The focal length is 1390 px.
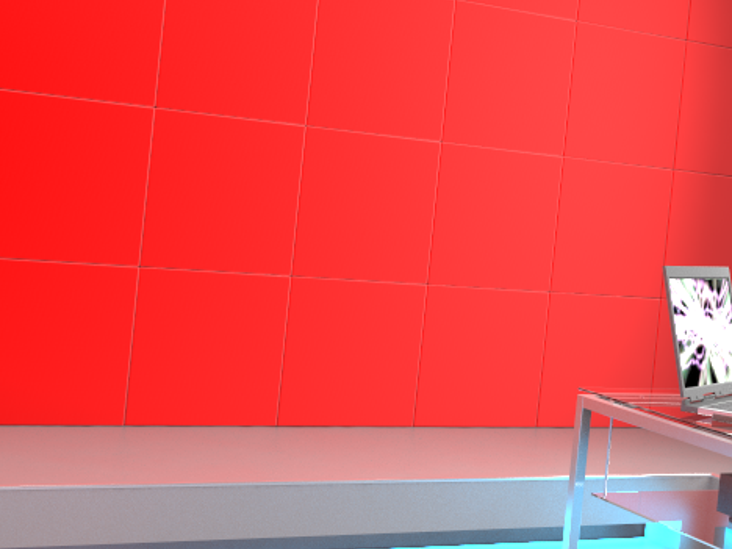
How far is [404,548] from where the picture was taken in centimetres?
423

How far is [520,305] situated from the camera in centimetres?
501

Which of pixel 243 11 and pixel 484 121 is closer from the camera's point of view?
pixel 243 11

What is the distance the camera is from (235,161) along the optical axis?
454 centimetres

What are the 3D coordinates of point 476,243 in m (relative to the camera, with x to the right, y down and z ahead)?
(0.39, -0.11, 4.91)

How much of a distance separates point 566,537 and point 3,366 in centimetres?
205

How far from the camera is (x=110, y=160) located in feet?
14.4

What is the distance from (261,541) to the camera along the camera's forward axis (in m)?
4.06

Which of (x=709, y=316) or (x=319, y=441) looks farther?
(x=319, y=441)

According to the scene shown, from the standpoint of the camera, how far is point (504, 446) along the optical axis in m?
4.65

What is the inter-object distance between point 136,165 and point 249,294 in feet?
1.83

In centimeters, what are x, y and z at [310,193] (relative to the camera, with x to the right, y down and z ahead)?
(-18, -27, 465)

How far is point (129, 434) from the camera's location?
4.37m

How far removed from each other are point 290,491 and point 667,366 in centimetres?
199

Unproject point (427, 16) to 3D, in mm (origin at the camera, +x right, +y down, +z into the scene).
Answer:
(212, -889, 4753)

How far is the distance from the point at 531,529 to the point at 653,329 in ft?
3.87

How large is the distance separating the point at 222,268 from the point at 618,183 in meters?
1.54

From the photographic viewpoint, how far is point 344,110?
467 cm

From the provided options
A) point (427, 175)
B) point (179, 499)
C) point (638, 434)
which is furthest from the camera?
point (638, 434)

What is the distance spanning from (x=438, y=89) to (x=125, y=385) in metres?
1.43

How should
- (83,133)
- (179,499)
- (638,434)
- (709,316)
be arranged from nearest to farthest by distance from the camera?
(709,316)
(179,499)
(83,133)
(638,434)

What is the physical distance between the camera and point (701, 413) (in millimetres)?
2644
